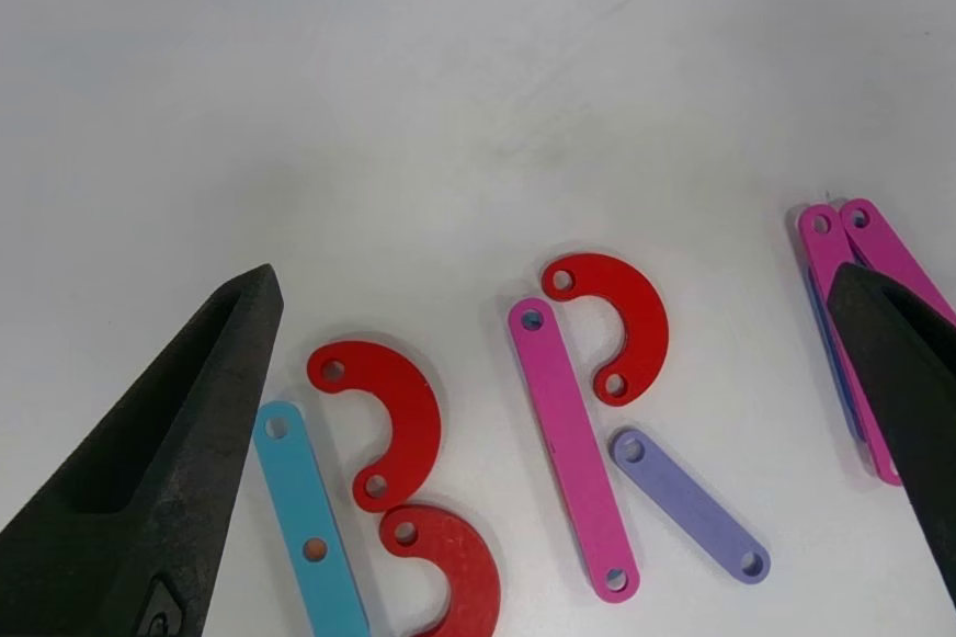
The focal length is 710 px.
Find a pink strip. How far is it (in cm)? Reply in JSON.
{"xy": [568, 434], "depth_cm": 29.6}
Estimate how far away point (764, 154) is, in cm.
33.4
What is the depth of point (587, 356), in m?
0.311
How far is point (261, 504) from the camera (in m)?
0.287
